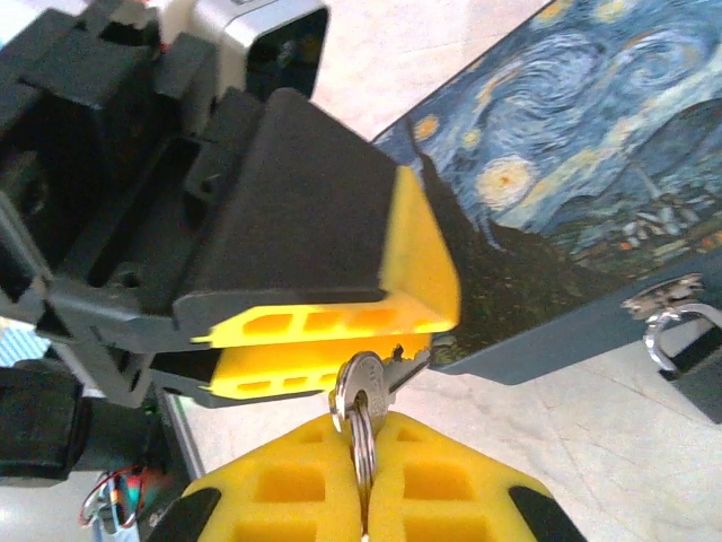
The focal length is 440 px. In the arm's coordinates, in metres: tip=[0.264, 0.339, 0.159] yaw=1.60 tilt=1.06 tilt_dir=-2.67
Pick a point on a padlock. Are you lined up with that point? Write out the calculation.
Padlock: at (700, 359)
Going straight down, the gripper lands at: (561, 463)
Error right in the picture ≈ 0.062 m
Error up in the picture ≈ 0.030 m
Picture right, in the arm's axes = (cos(yaw), sin(yaw)) = (cos(1.60), sin(1.60)) = (-0.029, 1.000)
Picture up, in the arm's axes = (-sin(yaw), cos(yaw)) = (-1.000, -0.029)
Move = error right · picture right + error up · picture up = 0.062 · (-0.029, 1.000) + 0.030 · (-1.000, -0.029) = (-0.032, 0.061) m
Target = tip + move = (0.264, 0.339) + (-0.032, 0.061) = (0.232, 0.400) m
Distance to move = √((-0.032)² + 0.061²) = 0.069 m
Lined up (within 0.02 m)? 0.069 ≥ 0.02, so no
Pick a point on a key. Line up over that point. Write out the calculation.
Key: at (363, 390)
Going straight down, the gripper lands at: (561, 463)
Error right in the picture ≈ 0.009 m, after correcting for the viewing angle (in raw pixels, the point is left of the landing spot)
Error up in the picture ≈ 0.007 m
Picture right, in the arm's axes = (cos(yaw), sin(yaw)) = (cos(1.60), sin(1.60)) = (-0.029, 1.000)
Picture up, in the arm's axes = (-sin(yaw), cos(yaw)) = (-1.000, -0.029)
Move = error right · picture right + error up · picture up = 0.009 · (-0.029, 1.000) + 0.007 · (-1.000, -0.029) = (-0.007, 0.009) m
Target = tip + move = (0.264, 0.339) + (-0.007, 0.009) = (0.257, 0.348) m
Distance to move = √((-0.007)² + 0.009²) = 0.011 m
Lined up to begin with (within 0.02 m)? 0.011 < 0.02, so yes
